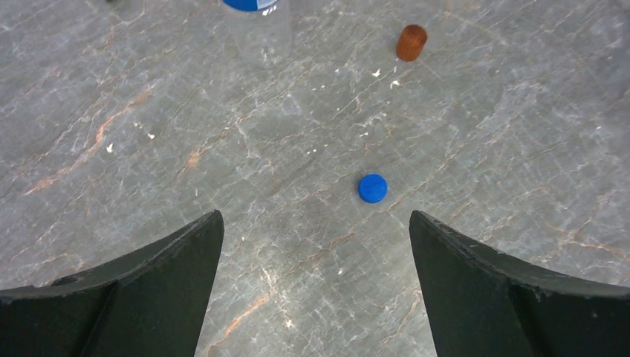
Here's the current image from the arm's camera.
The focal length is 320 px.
If some code reports x(the bottle located at (256,18)) > x(the blue cap located at (373,185)) for this photo, which way across the image, left or right, does its x-axis run?
(1) right (2) left
=> 2
Suppose I rotate this shot 90° counterclockwise to make it portrait. Will the bottle located at (256,18) sit lower or higher in the frame than the blue cap located at (373,185)?
(1) lower (2) higher
=> 1
